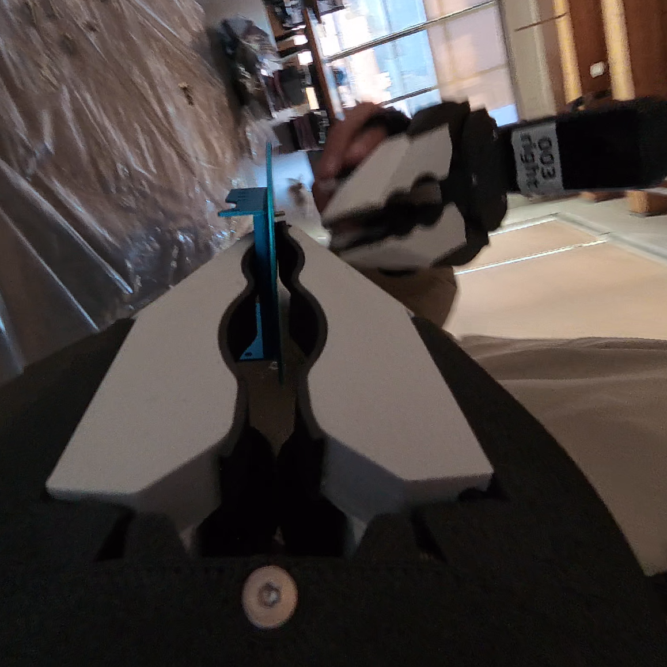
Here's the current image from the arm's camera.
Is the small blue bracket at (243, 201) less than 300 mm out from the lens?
yes
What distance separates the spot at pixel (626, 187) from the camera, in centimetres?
approx. 25 cm
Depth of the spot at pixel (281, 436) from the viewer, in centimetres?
approx. 27 cm
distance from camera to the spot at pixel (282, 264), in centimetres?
approx. 12 cm
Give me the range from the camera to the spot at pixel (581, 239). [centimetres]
approx. 467 cm
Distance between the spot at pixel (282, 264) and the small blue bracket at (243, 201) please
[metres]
approx. 0.02 m
